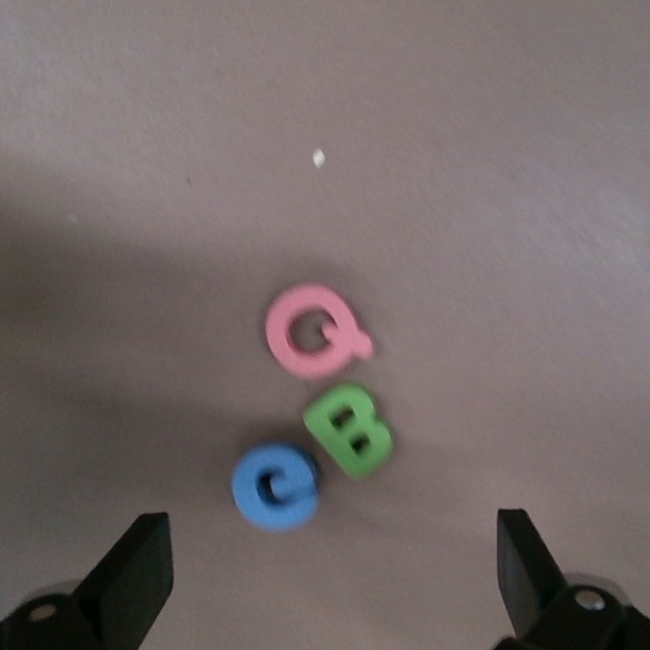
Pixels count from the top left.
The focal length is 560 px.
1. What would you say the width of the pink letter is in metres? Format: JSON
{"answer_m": 0.032}
